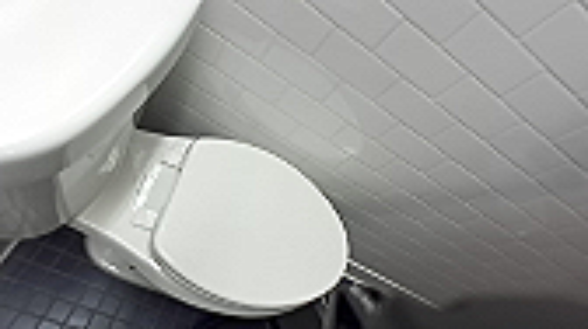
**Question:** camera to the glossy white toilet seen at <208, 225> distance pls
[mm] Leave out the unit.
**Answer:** 604

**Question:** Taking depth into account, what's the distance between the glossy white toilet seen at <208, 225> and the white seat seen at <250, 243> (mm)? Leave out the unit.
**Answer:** 92

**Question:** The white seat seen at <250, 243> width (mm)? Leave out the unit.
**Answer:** 397

